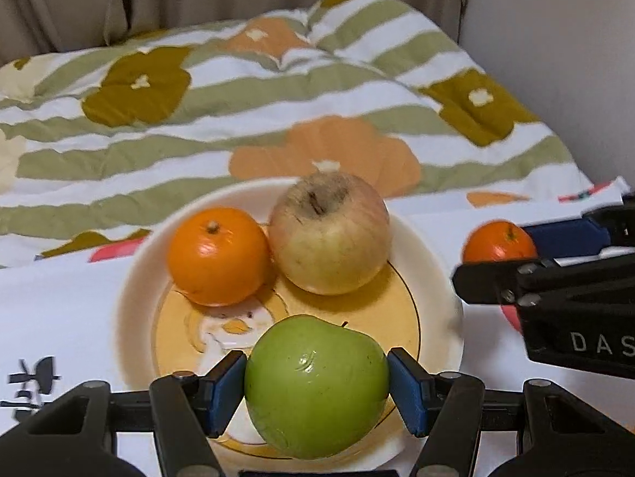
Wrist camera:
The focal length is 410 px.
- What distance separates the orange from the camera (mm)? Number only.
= 220
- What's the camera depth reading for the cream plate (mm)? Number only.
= 224
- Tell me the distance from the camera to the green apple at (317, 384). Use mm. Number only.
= 121
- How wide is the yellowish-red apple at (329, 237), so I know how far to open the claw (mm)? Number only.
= 69
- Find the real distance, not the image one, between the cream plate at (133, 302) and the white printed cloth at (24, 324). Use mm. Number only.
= 108
